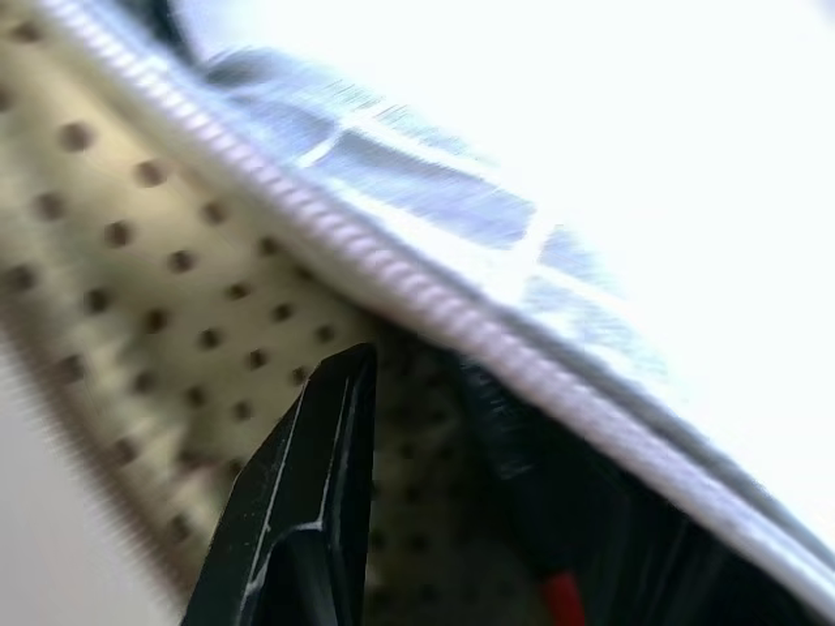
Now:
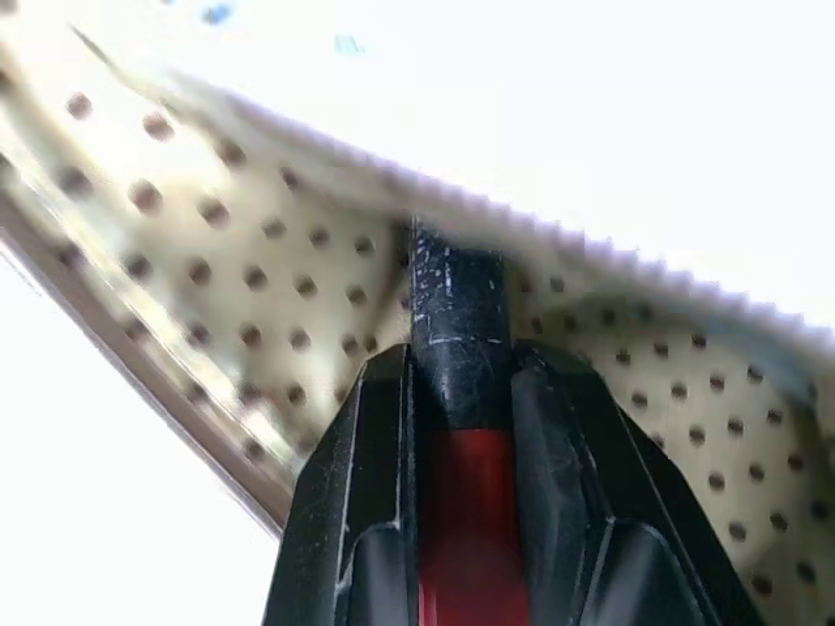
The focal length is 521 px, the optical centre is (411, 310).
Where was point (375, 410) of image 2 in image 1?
on the gripper
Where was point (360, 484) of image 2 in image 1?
on the gripper
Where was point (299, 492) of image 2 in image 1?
on the gripper
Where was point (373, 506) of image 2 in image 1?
on the gripper
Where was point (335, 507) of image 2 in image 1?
on the gripper
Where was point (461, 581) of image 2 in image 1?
out of view
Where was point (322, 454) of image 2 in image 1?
on the gripper
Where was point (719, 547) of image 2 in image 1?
on the gripper
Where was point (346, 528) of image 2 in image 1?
on the gripper
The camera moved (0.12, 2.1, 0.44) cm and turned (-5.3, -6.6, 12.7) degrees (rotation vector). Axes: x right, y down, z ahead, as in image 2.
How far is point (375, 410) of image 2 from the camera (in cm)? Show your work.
In image 1: it moves with the camera, so can't triangulate
Depth: about 7.3 cm
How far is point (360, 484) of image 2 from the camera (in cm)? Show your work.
In image 1: it moves with the camera, so can't triangulate
Depth: about 6.2 cm
